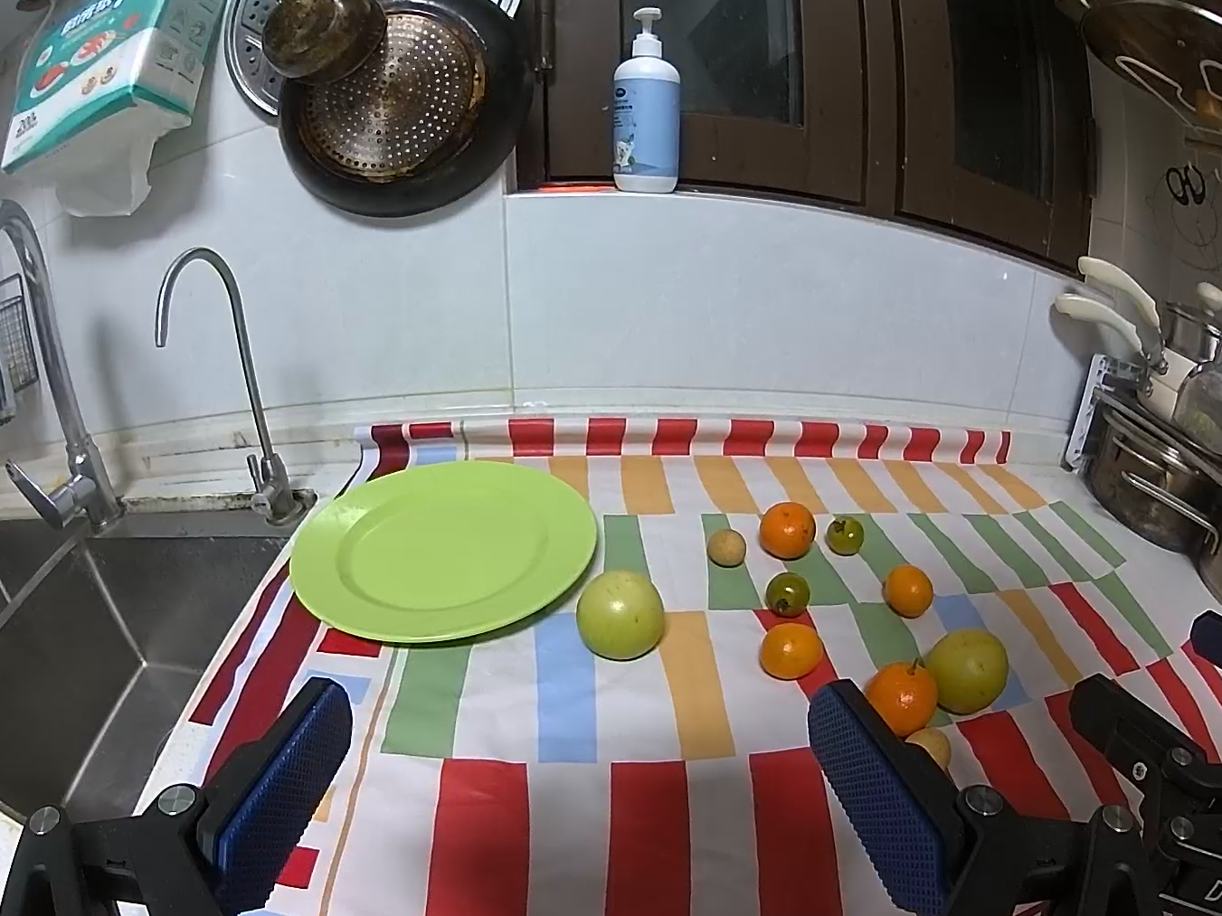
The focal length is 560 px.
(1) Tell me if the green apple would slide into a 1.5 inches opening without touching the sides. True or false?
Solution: False
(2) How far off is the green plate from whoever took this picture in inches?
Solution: 15.6 inches
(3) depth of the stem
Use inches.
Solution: 9.5 inches
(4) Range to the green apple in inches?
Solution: 11.5 inches
